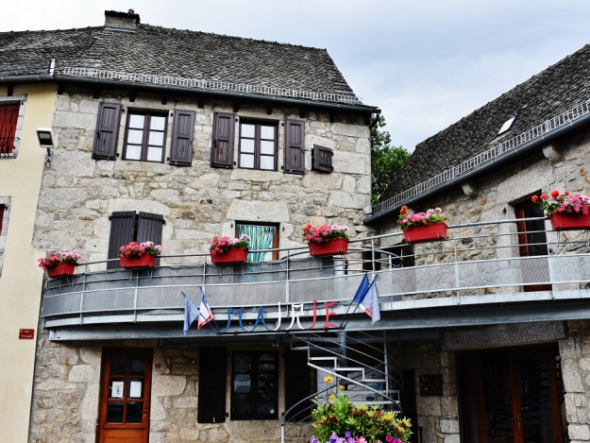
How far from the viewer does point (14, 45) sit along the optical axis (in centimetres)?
1355

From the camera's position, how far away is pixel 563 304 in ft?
24.1

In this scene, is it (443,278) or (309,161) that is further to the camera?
(309,161)

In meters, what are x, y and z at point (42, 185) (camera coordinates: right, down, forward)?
(-4.38, -0.62, 10.88)

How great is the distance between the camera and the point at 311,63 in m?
14.2

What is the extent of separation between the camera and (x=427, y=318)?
8110mm

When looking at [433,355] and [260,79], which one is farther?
[260,79]

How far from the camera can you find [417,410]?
10.8 m

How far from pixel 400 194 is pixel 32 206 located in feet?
21.4

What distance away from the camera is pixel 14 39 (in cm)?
1409

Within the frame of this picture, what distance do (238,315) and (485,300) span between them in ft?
11.3

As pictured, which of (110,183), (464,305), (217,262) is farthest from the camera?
(110,183)

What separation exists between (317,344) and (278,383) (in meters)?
1.78

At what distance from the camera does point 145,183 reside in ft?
36.6

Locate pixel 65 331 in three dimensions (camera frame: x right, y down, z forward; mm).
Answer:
(-3666, 1751, 9991)

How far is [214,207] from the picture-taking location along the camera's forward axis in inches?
442

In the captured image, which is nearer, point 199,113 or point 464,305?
point 464,305

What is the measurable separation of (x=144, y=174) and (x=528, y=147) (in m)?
6.54

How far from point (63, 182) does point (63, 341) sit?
9.04 ft

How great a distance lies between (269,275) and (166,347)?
254 cm

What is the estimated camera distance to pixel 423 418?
1056 cm

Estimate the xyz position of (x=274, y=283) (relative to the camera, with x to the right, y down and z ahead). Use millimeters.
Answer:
(-293, 880, 8746)

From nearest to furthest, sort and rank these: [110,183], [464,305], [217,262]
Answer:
[464,305]
[217,262]
[110,183]
